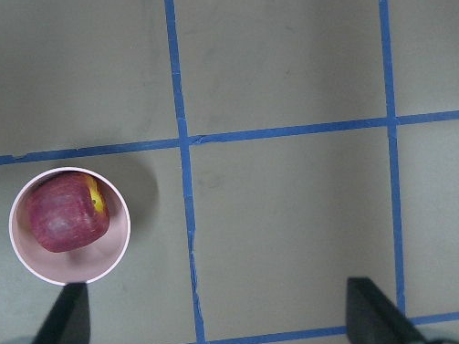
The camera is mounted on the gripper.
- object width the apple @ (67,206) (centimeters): 7.4
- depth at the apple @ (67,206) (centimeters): 40.8
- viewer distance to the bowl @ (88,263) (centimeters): 45.2
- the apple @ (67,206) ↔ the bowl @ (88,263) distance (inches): 3.2
